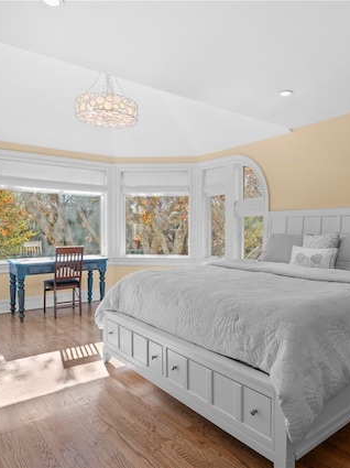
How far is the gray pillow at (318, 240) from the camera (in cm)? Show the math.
Edge pixels: (302, 241), (339, 240)
Physical span: about 35.6 cm
Span in pixels = sqrt((339 - 302)^2 + (241 - 240)^2) = 37 px
Focal length: about 350 px
Depth = focal length * physical span / span in pixels = 350 * 35.6 / 37 = 336.8 cm
